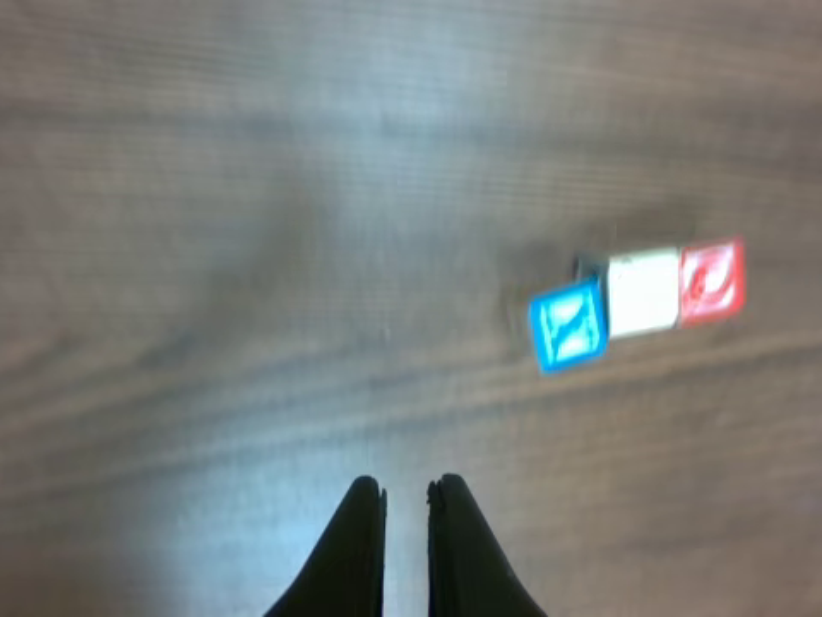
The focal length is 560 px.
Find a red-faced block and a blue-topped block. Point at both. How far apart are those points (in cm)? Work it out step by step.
Red-faced block: pixel (711, 264), depth: about 23.5 cm
Blue-topped block: pixel (565, 311), depth: about 22.9 cm
Gap in the image plane: about 6.7 cm
Depth gap = 23.5 - 22.9 = 0.6 cm
Total distance = sqrt(gap in the image plane^2 + depth gap^2) = sqrt(6.7^2 + 0.6^2) = 6.7 cm
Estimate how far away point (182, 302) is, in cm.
23.0
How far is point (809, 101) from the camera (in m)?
0.26
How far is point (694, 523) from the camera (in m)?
0.30
